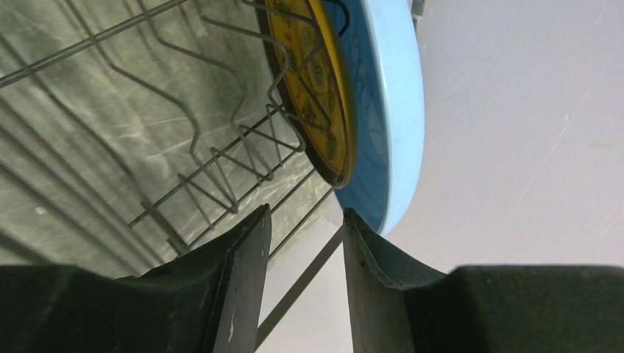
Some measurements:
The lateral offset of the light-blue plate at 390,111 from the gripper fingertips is 33 mm to the right.
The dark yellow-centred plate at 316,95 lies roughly 100 mm from the fingertips.
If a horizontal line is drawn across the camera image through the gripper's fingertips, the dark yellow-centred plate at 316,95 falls above it.
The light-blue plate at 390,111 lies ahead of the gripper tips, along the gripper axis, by 15 mm.
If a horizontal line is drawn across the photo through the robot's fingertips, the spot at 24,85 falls above it.
